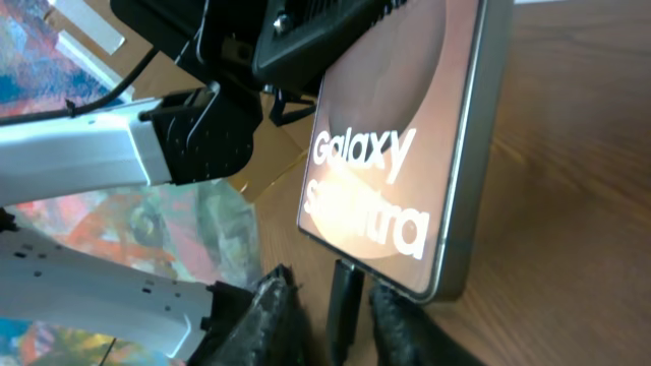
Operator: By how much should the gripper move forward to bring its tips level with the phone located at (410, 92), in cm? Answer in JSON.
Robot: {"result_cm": 0.8}
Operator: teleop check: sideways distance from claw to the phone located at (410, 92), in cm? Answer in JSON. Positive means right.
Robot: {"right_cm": 2.1}
